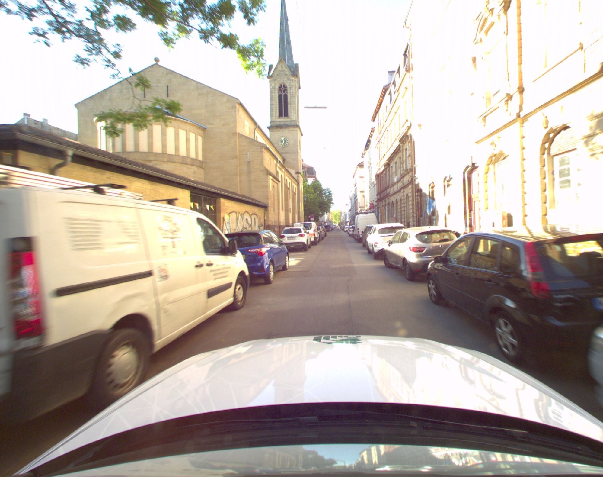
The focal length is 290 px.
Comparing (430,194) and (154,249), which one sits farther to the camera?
(430,194)

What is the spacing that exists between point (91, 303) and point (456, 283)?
14.3 feet

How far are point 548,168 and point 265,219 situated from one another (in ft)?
72.3

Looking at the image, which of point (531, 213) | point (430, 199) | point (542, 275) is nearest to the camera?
point (542, 275)

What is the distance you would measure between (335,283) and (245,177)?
21.6 metres

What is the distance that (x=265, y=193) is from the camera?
89.0 feet

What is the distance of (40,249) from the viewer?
91.1 inches

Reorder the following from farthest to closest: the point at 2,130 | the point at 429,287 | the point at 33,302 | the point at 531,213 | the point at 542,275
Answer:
the point at 531,213, the point at 2,130, the point at 429,287, the point at 542,275, the point at 33,302

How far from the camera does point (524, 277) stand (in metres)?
2.81

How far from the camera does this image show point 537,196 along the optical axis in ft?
25.1

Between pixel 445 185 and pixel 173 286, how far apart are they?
1499 centimetres

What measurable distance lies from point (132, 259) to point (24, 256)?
858 mm

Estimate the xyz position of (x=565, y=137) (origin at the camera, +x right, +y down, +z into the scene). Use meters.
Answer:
(6.91, -2.60, 6.82)

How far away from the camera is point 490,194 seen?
10.3 metres

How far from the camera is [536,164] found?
25.0ft

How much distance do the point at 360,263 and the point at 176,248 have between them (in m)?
8.76

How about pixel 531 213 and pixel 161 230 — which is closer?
pixel 161 230

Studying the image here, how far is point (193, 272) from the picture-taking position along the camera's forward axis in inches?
164

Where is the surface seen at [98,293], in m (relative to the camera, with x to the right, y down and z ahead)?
(-1.66, 0.45, 2.67)

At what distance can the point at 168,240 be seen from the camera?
3757 millimetres

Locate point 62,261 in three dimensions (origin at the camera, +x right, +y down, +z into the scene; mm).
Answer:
(-1771, 163, 2430)

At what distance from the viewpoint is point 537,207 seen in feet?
25.1

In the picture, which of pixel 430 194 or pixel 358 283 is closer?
pixel 358 283
